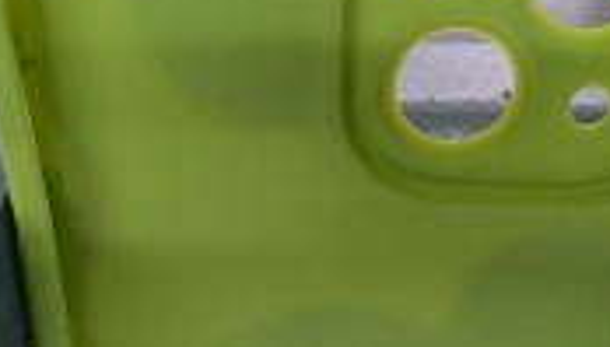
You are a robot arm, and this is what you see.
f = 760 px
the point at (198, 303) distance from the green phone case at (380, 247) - 2.1 centimetres.
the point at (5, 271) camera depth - 7.7 centimetres.
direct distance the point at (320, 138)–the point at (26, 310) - 3.7 centimetres.
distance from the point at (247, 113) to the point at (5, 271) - 2.9 centimetres.
